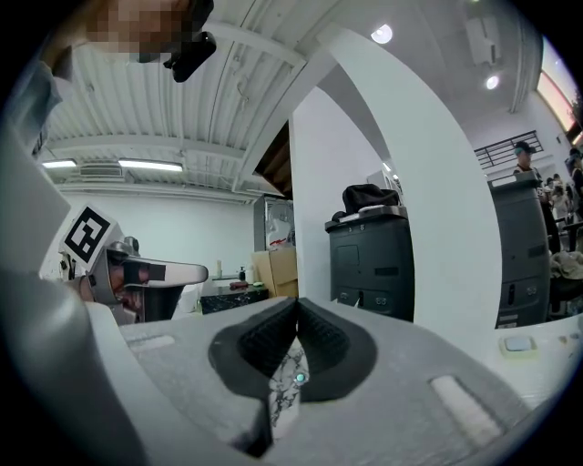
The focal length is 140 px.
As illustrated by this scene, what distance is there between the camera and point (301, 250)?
3.490ft

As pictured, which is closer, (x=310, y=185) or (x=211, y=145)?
(x=310, y=185)

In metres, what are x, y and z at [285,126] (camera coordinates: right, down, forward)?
(-0.142, -1.545, 1.805)

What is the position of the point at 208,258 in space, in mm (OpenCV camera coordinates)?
(-2075, 727, 2931)

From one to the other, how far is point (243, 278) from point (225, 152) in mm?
2024

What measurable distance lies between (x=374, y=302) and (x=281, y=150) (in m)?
2.281

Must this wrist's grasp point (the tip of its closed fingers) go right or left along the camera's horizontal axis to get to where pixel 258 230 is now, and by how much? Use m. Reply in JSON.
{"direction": "left", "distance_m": 0.562}

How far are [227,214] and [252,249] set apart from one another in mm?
1173

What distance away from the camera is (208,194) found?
291.8cm

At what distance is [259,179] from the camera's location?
282.5 cm

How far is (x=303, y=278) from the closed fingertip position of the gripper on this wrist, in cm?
97.8

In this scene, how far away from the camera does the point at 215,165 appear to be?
2479 mm

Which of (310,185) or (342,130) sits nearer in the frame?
(310,185)

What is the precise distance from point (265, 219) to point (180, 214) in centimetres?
249.5

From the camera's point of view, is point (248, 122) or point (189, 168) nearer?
point (248, 122)

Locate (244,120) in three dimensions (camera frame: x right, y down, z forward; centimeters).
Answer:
(-71.9, -153.3, 160.5)

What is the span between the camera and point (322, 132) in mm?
1587

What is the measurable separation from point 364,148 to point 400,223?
2.605 meters

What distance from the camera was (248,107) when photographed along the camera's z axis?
141.2 cm

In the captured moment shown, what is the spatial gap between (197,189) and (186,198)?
47.9 cm

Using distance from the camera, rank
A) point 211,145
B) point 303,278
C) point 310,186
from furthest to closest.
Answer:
1. point 211,145
2. point 310,186
3. point 303,278

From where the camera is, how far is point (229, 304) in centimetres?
86.0

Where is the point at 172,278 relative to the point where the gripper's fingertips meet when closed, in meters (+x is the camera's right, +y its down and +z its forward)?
(-0.138, 0.007, 0.019)

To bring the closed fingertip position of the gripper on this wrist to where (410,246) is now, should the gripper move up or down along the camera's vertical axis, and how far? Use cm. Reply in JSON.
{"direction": "down", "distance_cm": 4.2}

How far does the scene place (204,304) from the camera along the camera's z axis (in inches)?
30.14

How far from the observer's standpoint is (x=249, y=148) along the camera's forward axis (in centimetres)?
192.0

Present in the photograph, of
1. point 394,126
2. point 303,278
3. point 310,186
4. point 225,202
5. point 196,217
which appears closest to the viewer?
point 394,126
